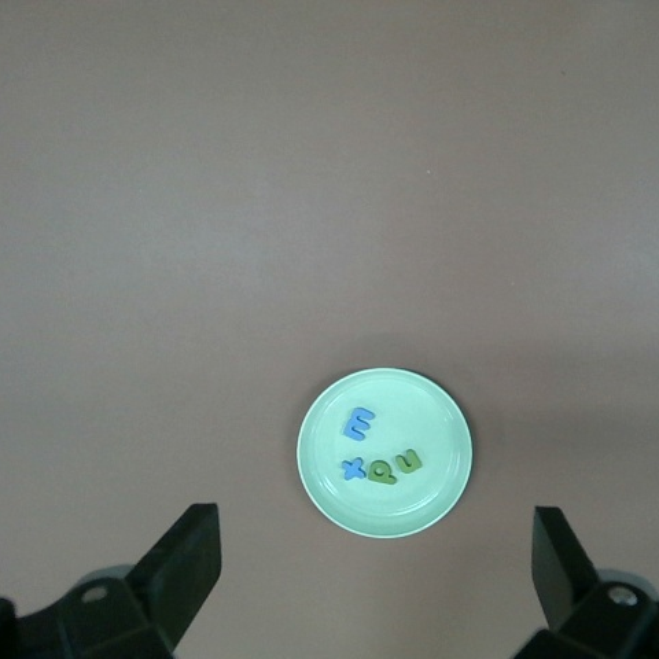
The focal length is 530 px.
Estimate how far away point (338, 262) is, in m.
0.612
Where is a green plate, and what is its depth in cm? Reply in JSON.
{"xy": [385, 442], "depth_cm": 62.7}
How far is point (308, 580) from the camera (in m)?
0.644
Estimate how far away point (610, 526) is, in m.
0.642
